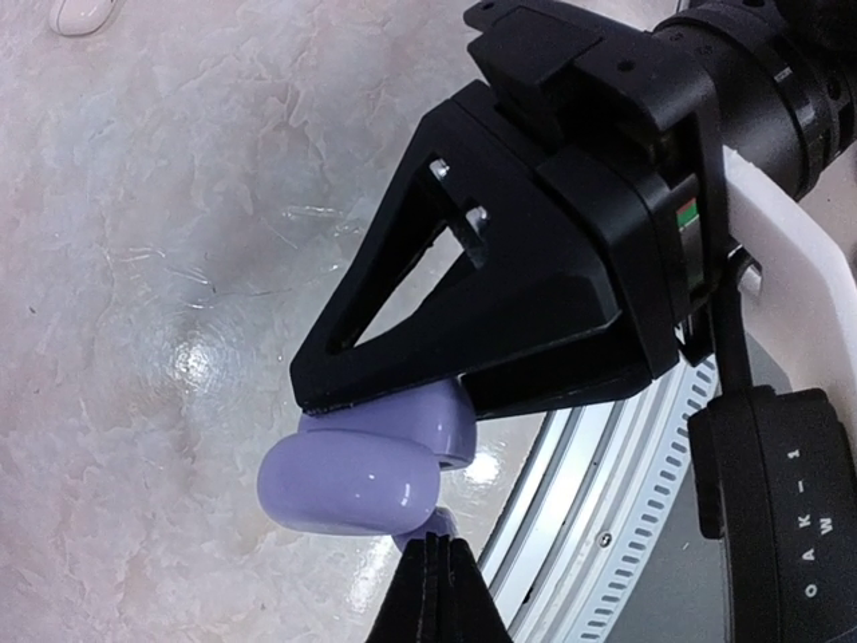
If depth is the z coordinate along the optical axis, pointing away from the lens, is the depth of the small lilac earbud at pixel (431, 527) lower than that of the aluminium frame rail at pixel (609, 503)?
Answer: Yes
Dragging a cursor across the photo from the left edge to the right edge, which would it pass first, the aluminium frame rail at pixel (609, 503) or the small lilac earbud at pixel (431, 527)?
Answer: The small lilac earbud
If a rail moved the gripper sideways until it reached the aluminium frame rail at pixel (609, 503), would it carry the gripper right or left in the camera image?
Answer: Right
